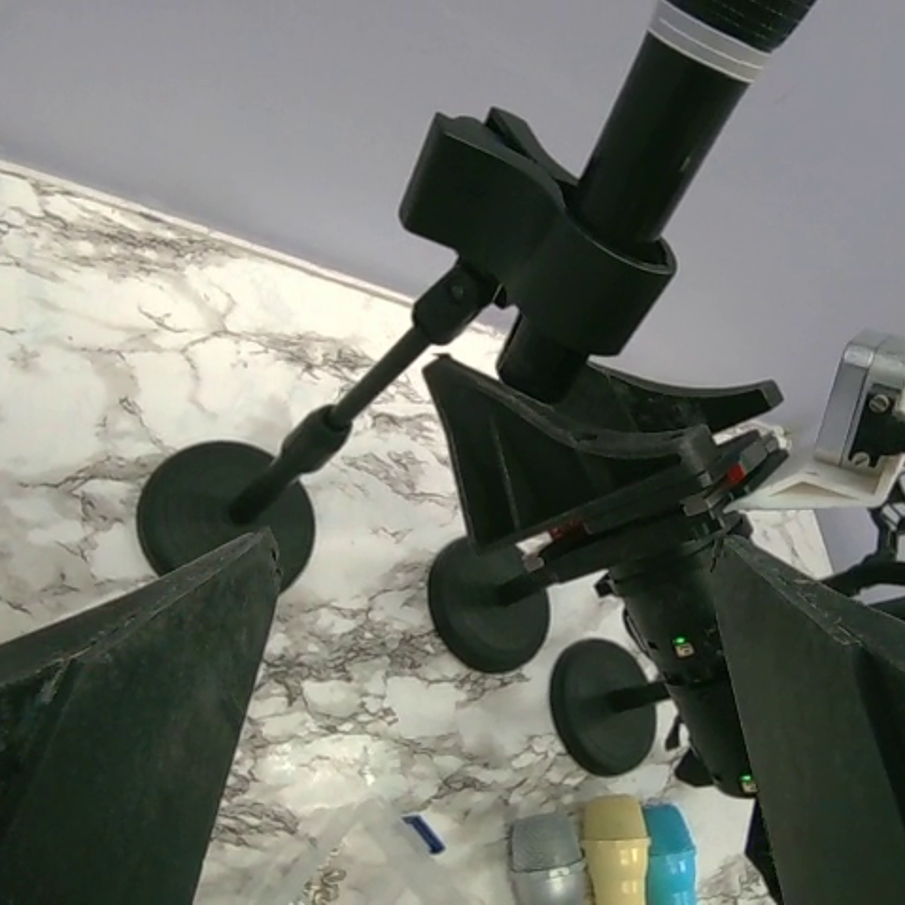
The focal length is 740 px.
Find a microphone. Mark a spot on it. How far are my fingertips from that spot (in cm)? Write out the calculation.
Where the fingertips would meet: at (492, 554), depth ≈ 14.9 cm
Microphone: at (546, 856), depth ≈ 47.3 cm
Forward = object depth − fingertip depth = 47.3 − 14.9 = 32.4 cm
Right of the fingertips ≈ 2.1 cm
Down from the fingertips ≈ 23.6 cm
Straight-line distance = √(forward² + right² + down²) = √(32.4² + 2.1² + 23.6²) = 40.1 cm
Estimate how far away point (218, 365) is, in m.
0.52
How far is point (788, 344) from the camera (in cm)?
85.9
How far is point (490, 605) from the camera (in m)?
0.56
